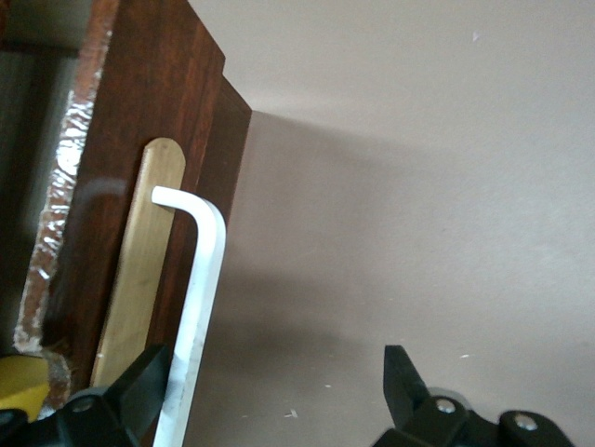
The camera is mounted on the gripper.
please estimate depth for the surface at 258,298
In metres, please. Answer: 0.295
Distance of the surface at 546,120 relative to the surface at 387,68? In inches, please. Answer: 4.9
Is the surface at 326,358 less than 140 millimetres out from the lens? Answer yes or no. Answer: no
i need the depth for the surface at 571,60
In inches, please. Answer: 10.3
